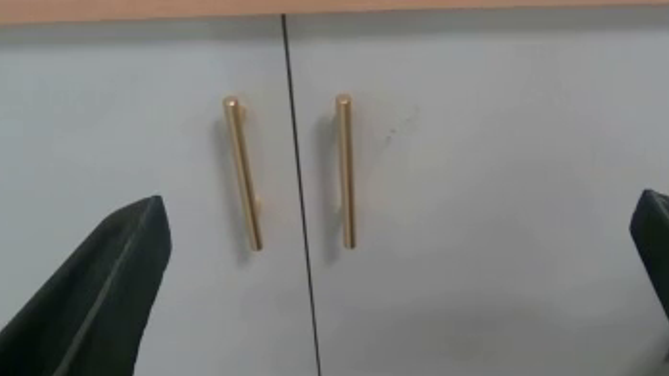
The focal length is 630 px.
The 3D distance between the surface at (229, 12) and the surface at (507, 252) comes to 308 millimeters.
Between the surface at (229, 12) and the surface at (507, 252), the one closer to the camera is the surface at (229, 12).
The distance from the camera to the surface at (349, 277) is 562 millimeters.
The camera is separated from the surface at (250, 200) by 492 millimeters.
